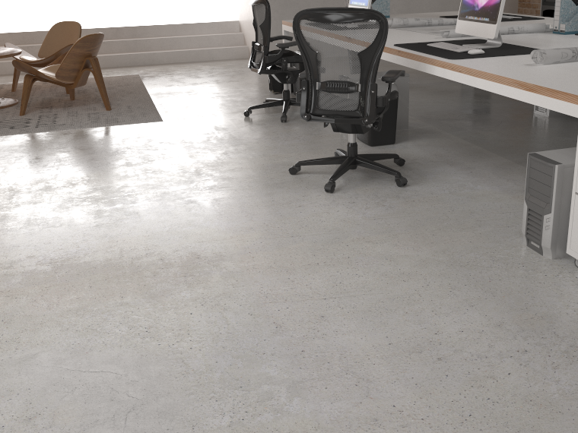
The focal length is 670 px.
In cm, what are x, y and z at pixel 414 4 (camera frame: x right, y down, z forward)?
(188, -318, 992)

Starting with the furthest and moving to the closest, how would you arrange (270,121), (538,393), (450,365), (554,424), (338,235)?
(270,121), (338,235), (450,365), (538,393), (554,424)

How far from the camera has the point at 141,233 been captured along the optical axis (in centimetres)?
356

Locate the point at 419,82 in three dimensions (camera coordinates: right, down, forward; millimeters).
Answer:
(1489, -1531, 7588)

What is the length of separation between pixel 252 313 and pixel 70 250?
1173 millimetres

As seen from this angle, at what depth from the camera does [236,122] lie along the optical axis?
19.5 feet

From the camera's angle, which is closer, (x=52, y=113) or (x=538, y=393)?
(x=538, y=393)

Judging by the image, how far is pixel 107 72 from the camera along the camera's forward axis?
907cm

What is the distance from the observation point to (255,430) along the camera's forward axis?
206 centimetres

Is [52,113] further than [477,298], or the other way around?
[52,113]

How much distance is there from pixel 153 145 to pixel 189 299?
2.68 metres

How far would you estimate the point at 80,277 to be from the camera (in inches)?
122

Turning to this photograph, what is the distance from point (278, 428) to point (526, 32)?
13.3ft

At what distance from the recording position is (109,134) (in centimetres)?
570

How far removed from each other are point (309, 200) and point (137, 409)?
2.02m

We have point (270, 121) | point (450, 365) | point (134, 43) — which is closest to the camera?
point (450, 365)

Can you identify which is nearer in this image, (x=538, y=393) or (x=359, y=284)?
(x=538, y=393)

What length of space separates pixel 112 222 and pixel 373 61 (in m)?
1.74

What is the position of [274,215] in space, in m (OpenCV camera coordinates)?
(-0.08, -0.01, 3.75)

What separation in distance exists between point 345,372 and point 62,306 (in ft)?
4.11

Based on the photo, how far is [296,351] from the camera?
2451 mm

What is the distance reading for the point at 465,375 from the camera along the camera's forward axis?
2.27 meters

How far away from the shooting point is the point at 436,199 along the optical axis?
154 inches
